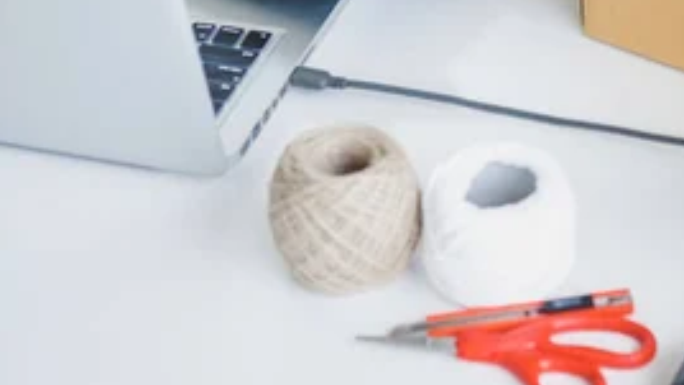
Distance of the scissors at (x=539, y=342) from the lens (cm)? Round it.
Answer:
123 centimetres
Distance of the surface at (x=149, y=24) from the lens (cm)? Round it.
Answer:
129 centimetres
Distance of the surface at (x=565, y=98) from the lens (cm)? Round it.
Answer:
142 centimetres
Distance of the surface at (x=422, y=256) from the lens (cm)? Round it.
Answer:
127 centimetres
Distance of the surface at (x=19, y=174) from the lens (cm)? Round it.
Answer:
137 centimetres
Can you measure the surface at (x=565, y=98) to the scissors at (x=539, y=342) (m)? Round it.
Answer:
0.22 metres
